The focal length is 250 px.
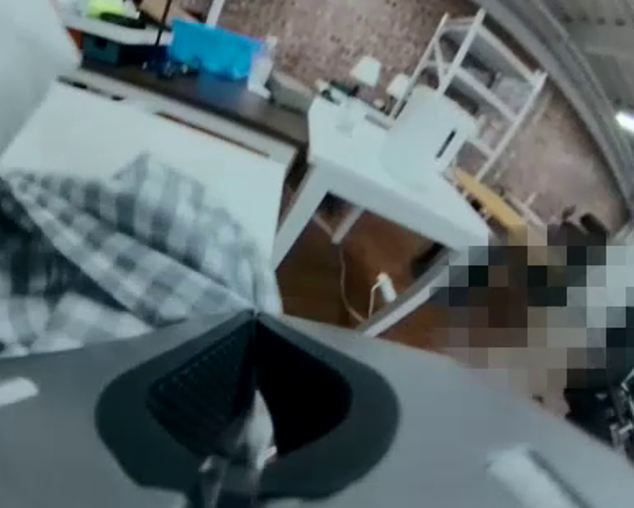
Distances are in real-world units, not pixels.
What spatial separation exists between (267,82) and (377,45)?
2040 mm

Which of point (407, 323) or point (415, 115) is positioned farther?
point (407, 323)

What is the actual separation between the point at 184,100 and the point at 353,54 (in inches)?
93.37

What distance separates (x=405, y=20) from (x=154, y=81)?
8.743 feet

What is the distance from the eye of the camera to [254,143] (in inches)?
20.70

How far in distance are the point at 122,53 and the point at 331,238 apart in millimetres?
1541

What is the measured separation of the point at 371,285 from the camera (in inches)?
63.75

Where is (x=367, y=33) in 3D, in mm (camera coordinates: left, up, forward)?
(-632, 2085, 1870)

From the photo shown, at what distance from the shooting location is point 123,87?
0.383m

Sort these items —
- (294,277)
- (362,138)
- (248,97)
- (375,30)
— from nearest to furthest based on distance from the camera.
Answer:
(248,97), (362,138), (294,277), (375,30)

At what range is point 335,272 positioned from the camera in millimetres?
1547

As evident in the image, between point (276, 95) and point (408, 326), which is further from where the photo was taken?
point (408, 326)

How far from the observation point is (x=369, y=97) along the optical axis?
7.606 ft

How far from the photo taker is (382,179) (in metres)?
0.556

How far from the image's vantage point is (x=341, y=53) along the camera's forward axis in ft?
6.535

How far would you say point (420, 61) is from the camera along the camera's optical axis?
6.785ft

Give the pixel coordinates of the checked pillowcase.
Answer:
[117, 251]

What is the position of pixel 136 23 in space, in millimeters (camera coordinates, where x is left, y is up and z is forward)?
(431, 572, 337)
